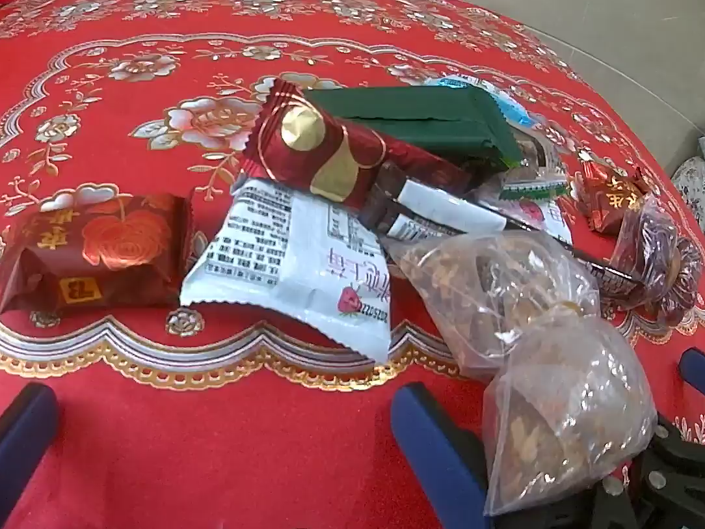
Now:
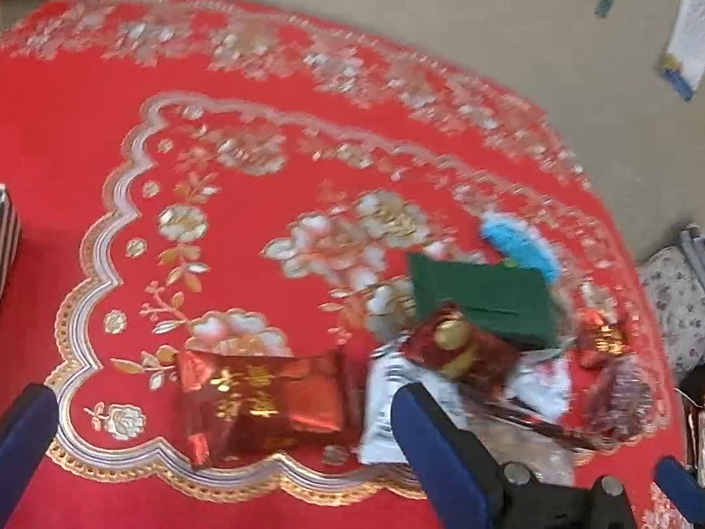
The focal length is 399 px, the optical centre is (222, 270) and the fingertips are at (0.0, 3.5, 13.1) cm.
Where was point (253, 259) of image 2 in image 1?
[120, 141]
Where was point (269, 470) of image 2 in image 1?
[92, 340]
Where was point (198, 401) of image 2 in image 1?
[8, 258]
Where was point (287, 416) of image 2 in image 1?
[81, 248]
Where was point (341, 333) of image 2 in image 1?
[209, 190]
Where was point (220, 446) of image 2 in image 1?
[8, 293]
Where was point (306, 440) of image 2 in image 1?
[133, 296]
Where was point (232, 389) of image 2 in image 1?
[29, 230]
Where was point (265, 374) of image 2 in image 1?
[71, 212]
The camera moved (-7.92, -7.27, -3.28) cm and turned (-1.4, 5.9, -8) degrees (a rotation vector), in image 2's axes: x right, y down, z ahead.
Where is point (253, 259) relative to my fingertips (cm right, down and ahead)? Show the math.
In image 1: (120, 141)
Lens distortion: small
Corrected for the turn = (120, 141) rotated by (1.4, -5.9, 8) degrees = (95, 110)
Shift in x = 95 - 253 = -158 px
Pixels from centre = 95 - 222 = -127 px
Depth = (focal length * move right - pixels from centre * move ahead) / shift = (399 * (-7.92) - (-127) * (-3.28)) / (-158) = (-3160.08 - 416.56) / (-158) = -3576.64 / (-158) = 22.6 cm
Right of the camera = (x - centre x) * depth / focal length = (253 - 222) * 22.6 / 399 = 1.8 cm
Down from the camera = (y - centre y) * depth / focal length = (259 - 270) * 22.6 / 399 = -0.6 cm
From the fingertips = (right, down, depth) - fingertips = (1.8, -0.6, 22.6) - (0.0, 3.5, 13.1) = (1.8, -4.1, 9.5) cm
Between the fingers? no
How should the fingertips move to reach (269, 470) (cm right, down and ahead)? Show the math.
In image 1: (92, 340)
Lens distortion: noticeable, but triangulation still works here
Corrected for the turn = (92, 340) rotated by (1.4, -5.9, 8) degrees = (37, 310)
Shift in x = 37 - 269 = -232 px
Pixels from centre = 37 - 222 = -185 px
Depth = (focal length * move right - pixels from centre * move ahead) / shift = (399 * (-7.92) - (-185) * (-3.28)) / (-232) = (-3160.08 - 606.8) / (-232) = -3766.88 / (-232) = 16.2 cm
Right of the camera: about 2.1 cm
Down from the camera: about 9.0 cm
From the fingertips = (right, down, depth) - fingertips = (2.1, 9.0, 16.2) - (0.0, 3.5, 13.1) = (2.1, 5.5, 3.1) cm
Between the fingers? no
